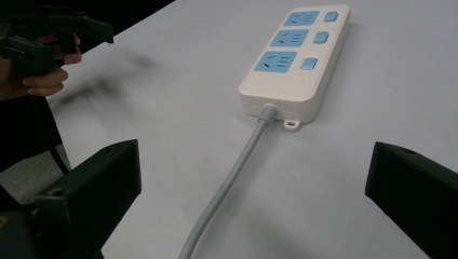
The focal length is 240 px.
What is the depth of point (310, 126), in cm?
20.3
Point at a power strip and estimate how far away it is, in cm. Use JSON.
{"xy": [285, 81], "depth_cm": 20.7}
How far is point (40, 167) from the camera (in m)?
1.40
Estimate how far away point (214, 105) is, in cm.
26.2
